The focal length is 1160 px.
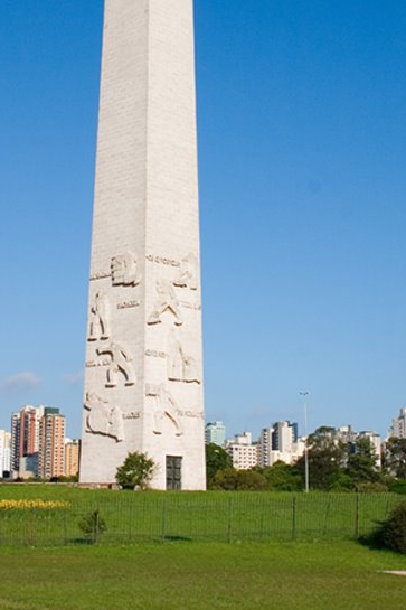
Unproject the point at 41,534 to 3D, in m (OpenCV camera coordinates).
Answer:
(-4.58, 6.50, 33.05)

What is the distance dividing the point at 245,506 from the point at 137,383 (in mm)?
10565

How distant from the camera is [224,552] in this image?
97.1 feet

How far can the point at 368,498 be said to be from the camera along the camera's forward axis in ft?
141

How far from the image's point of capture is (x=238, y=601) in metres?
18.4

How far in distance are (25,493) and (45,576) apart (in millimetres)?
23652

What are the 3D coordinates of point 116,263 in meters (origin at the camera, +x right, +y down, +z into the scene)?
(-3.79, -1.82, 50.75)

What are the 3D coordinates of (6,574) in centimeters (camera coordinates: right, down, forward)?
(-384, 524, 2268)

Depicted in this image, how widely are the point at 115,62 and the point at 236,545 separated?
92.1 feet

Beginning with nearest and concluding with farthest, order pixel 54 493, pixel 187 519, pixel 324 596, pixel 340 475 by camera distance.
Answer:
pixel 324 596
pixel 187 519
pixel 54 493
pixel 340 475

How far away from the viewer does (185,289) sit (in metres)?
51.6

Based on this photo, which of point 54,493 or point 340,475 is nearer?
point 54,493

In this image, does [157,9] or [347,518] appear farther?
[157,9]

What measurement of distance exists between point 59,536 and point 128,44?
2689 cm

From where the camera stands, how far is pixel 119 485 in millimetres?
48164

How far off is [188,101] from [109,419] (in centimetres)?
1485

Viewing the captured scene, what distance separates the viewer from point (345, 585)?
21.6 metres

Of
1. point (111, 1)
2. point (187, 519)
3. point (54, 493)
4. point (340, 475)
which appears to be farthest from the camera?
point (340, 475)

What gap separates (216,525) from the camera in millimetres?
36216

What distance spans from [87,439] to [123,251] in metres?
8.45

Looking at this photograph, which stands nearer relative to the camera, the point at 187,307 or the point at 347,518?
the point at 347,518

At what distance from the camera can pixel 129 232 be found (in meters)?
50.7

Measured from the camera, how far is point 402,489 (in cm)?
5993
